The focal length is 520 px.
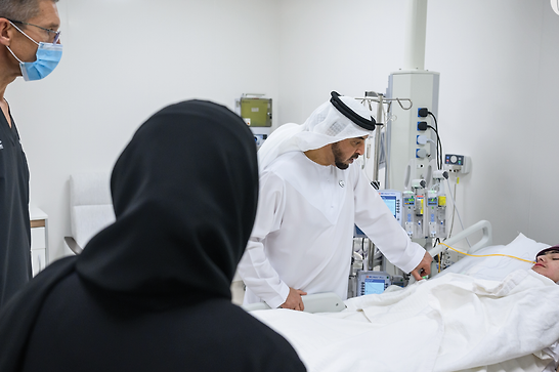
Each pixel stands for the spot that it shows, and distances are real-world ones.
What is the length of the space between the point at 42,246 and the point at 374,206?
2708mm

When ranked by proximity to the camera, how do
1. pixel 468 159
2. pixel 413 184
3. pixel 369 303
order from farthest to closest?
pixel 468 159, pixel 413 184, pixel 369 303

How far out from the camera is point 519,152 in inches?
142

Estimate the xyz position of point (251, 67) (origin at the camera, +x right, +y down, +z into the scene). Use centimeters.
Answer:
(-32, -133, 588)

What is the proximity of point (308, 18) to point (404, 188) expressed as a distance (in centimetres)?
267

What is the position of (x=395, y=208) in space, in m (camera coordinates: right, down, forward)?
(0.66, 0.13, 3.02)

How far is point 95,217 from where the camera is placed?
16.0 ft

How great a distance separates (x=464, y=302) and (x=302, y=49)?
4023mm

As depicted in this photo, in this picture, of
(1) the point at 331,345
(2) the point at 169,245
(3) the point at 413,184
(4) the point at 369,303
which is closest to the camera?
(2) the point at 169,245

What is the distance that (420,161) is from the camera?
11.4ft

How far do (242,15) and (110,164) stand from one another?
7.16ft

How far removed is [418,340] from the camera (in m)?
1.78

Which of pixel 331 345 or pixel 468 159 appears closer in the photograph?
pixel 331 345

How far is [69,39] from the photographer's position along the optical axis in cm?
485

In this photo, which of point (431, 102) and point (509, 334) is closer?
point (509, 334)

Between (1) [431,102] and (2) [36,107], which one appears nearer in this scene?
(1) [431,102]

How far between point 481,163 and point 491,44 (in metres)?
0.83

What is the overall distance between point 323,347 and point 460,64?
9.55ft

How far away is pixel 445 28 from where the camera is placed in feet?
13.2

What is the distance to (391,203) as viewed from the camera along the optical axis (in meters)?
3.03

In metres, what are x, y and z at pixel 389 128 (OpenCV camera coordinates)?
(0.74, -0.39, 3.58)

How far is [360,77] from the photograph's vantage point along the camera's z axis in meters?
4.81

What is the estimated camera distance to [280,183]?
2.32 m
